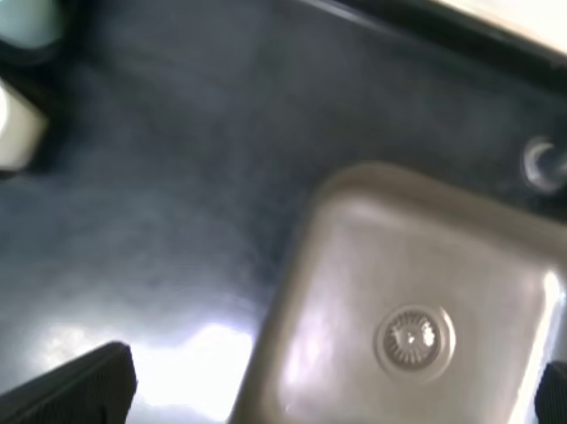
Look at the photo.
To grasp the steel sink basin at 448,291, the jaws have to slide right.
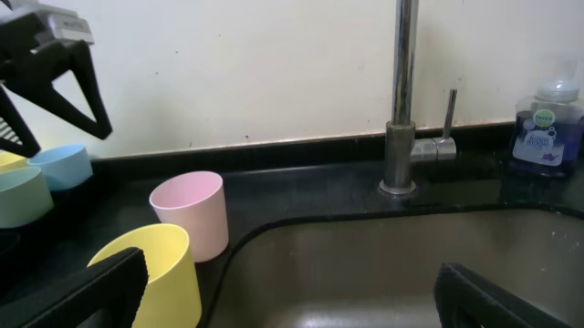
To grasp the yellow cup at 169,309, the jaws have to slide left.
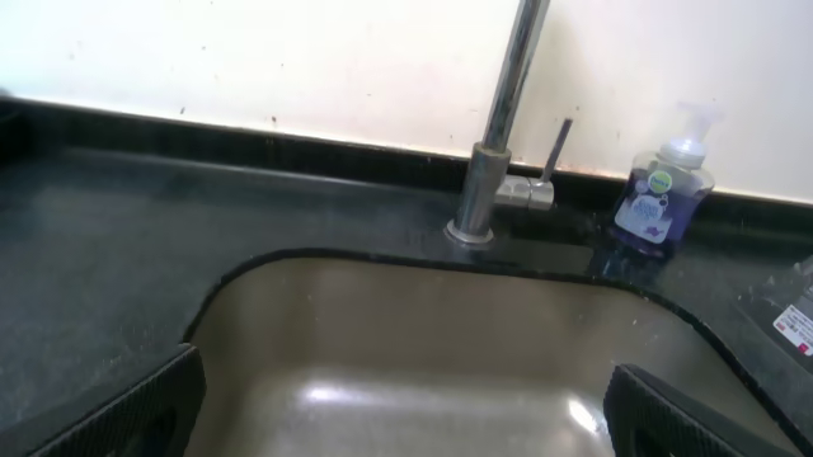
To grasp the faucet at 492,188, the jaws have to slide right.
